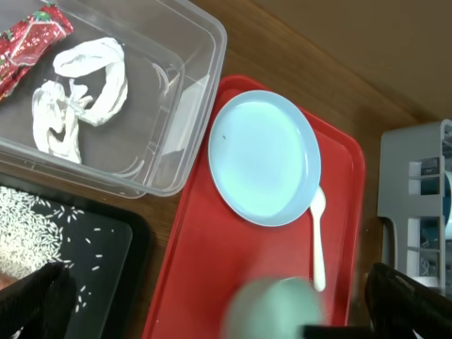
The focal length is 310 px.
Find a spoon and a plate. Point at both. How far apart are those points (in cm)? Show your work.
Spoon: at (318, 202), depth: about 45.9 cm
Plate: at (264, 151), depth: about 42.8 cm
Difference across the image: about 11.5 cm
Depth difference = 45.9 - 42.8 = 3.1 cm
Straight-line distance = sqrt(difference across the image^2 + depth difference^2) = sqrt(11.5^2 + 3.1^2) = 11.9 cm
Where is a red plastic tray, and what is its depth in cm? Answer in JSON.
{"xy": [226, 250], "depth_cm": 38.3}
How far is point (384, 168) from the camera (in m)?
0.543
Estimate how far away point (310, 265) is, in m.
0.443
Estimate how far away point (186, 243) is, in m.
0.360
